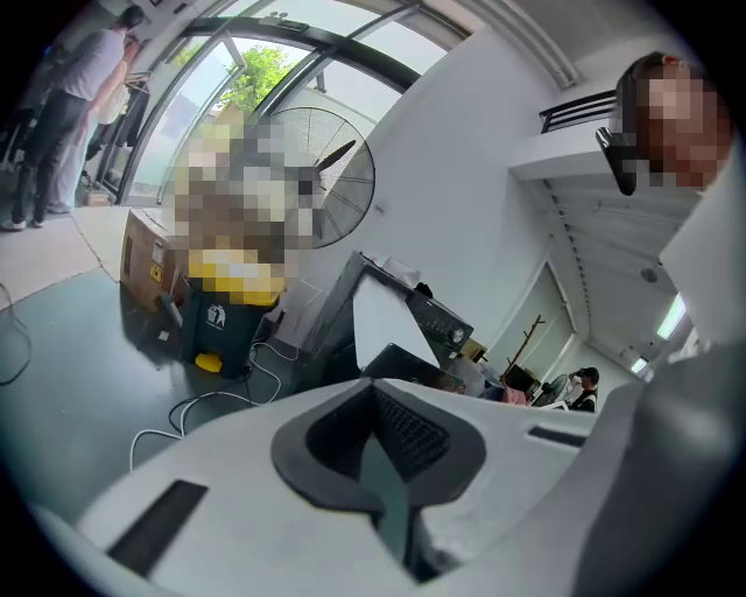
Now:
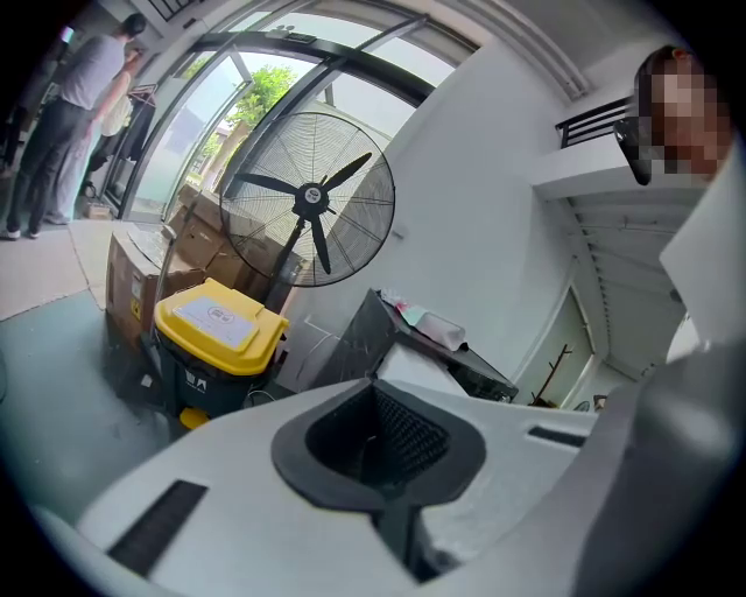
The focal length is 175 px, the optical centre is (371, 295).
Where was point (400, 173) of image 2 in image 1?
[383, 155]
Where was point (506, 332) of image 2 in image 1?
[480, 300]
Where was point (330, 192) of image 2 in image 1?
[322, 172]
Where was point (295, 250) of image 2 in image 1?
[292, 220]
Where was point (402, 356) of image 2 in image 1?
[370, 281]
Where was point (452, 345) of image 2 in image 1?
[411, 283]
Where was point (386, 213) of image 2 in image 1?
[367, 190]
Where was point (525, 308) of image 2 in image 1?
[498, 279]
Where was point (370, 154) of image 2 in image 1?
[354, 141]
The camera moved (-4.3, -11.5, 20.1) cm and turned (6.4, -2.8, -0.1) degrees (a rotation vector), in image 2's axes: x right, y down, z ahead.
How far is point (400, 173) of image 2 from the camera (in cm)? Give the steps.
Same point in image 1: (383, 155)
Lens distortion: too large to triangulate
Estimated depth: about 98.7 cm
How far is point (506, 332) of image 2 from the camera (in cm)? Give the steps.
Same point in image 1: (480, 300)
Lens distortion: too large to triangulate
Estimated depth: about 141.6 cm
